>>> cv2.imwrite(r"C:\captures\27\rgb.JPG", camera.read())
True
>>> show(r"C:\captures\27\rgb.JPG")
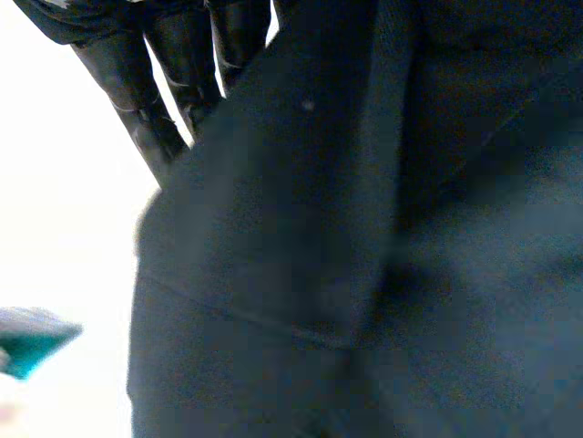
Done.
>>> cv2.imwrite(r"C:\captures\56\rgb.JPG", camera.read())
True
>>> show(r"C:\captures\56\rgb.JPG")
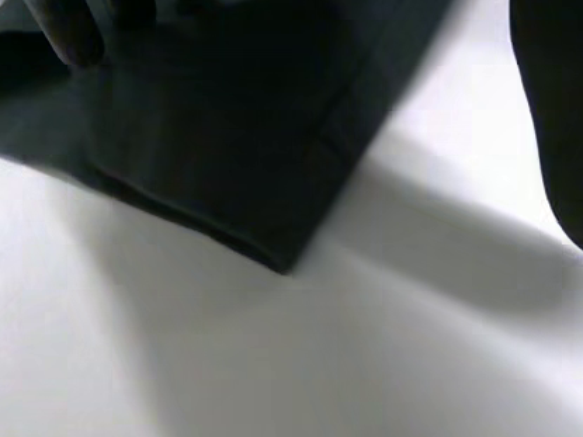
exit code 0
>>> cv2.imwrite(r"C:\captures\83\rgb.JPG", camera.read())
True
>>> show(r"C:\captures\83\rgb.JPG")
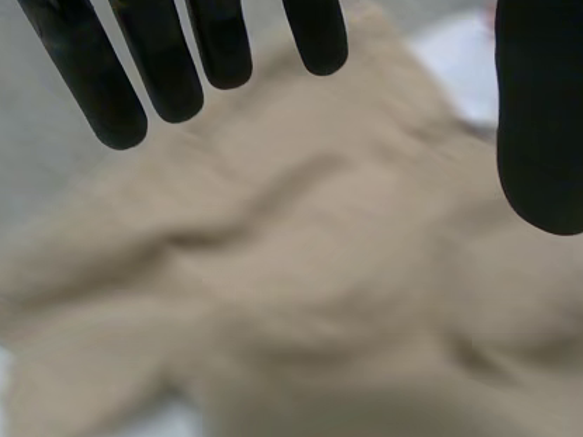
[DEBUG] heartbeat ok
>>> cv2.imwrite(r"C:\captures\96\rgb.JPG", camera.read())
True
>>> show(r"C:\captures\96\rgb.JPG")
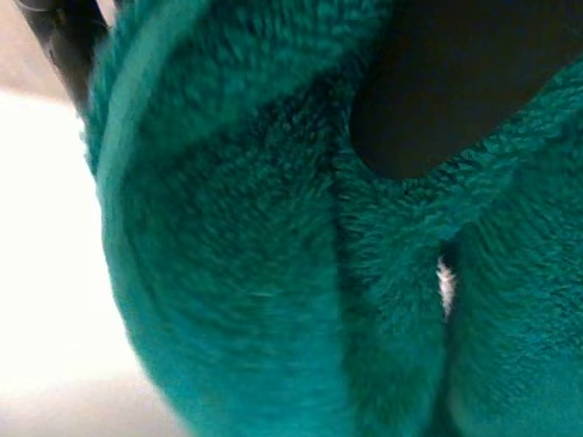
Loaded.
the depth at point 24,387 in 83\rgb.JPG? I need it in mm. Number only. 377
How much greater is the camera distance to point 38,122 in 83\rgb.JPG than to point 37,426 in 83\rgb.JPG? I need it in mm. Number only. 305
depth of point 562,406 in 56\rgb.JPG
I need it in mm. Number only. 198
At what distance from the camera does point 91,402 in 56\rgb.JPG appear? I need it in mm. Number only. 225
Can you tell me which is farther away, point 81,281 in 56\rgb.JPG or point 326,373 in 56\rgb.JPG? point 81,281 in 56\rgb.JPG
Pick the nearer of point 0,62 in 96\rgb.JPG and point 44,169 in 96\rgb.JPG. point 44,169 in 96\rgb.JPG
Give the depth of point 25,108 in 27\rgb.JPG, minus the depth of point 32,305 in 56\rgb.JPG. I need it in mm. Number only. 173
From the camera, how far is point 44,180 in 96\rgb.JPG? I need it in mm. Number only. 411
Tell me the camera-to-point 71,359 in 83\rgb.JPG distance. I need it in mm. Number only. 387
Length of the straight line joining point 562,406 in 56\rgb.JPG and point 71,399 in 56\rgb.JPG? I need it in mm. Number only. 187
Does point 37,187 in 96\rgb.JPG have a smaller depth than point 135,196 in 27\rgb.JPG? yes
